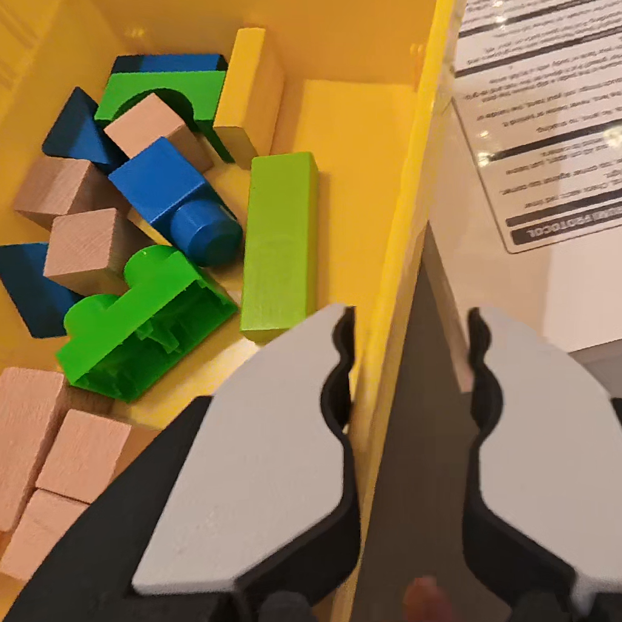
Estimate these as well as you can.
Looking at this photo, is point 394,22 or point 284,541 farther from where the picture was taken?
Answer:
point 394,22
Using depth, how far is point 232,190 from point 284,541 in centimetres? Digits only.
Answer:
22.2
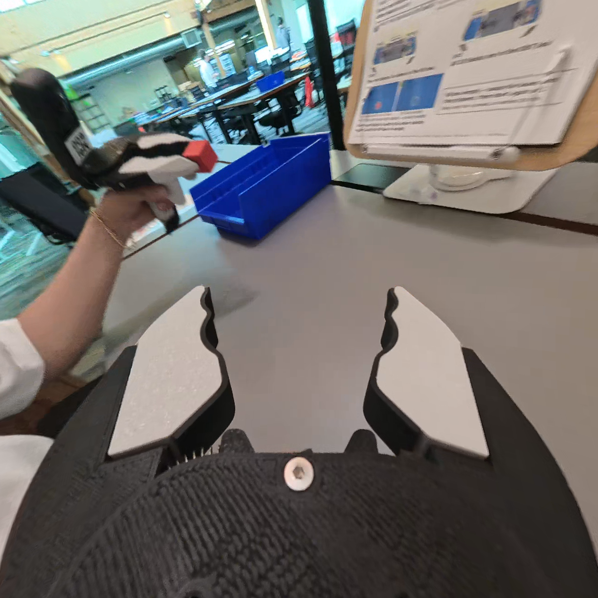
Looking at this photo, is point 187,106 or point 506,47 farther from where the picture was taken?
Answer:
point 187,106
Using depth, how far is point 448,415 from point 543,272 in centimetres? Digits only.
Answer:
32.5
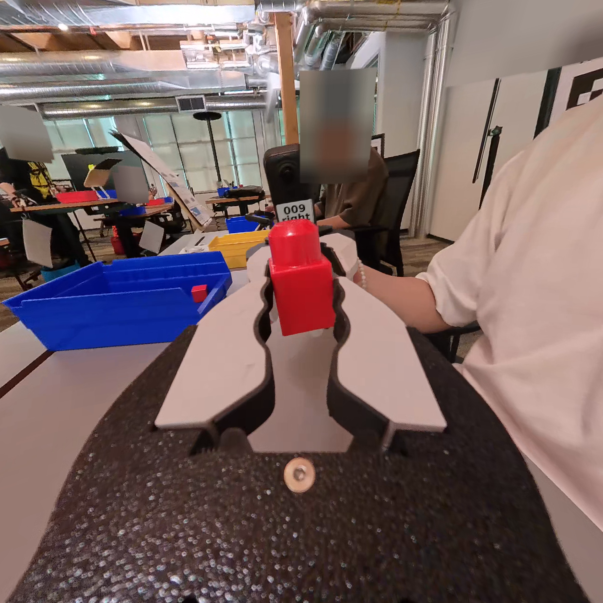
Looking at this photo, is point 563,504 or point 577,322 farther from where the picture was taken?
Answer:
point 577,322
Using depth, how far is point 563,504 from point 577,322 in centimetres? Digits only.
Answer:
14.9
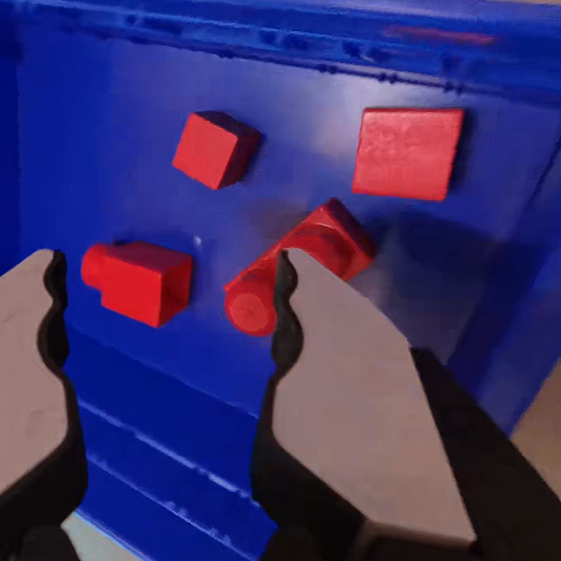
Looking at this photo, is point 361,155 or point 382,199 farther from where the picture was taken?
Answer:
point 382,199
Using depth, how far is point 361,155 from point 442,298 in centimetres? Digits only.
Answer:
7.5
